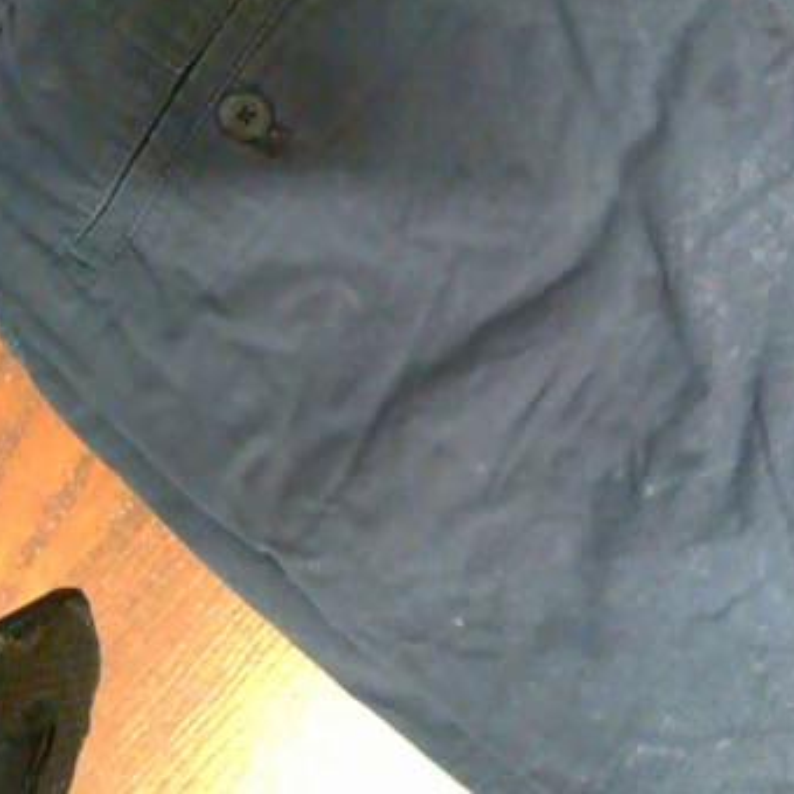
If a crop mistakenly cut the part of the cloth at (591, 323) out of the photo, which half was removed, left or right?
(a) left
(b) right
b

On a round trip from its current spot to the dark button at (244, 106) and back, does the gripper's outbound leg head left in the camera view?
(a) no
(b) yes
b

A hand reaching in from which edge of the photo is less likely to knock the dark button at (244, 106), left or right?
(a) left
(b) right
b

